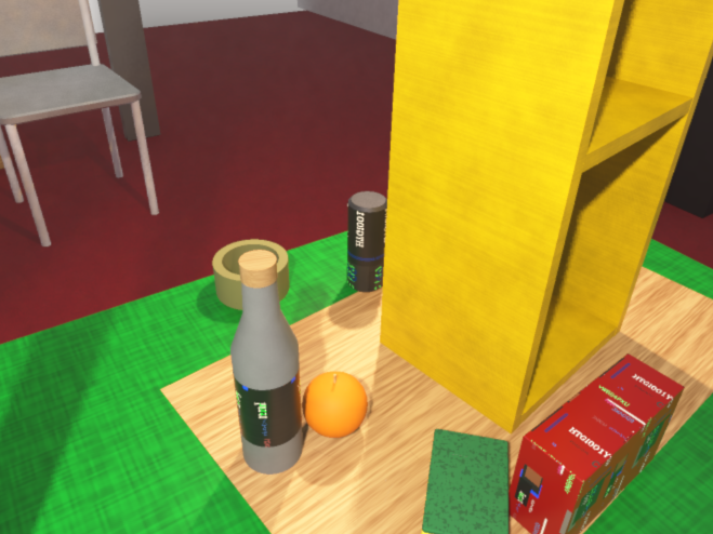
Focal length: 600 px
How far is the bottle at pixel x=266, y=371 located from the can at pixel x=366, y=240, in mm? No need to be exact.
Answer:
309
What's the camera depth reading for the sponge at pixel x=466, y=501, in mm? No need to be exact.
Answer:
526
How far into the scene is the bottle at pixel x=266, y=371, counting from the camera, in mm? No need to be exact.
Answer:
515
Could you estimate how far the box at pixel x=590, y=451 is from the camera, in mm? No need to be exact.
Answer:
494
